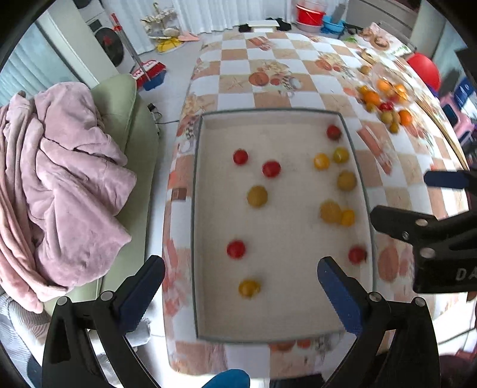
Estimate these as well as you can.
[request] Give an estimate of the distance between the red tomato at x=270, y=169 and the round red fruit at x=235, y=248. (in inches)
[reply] 4.1
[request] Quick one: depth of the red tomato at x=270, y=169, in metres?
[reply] 0.222
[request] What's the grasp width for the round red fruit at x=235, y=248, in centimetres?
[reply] 2.1
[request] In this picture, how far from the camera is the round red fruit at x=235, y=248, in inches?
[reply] 7.8
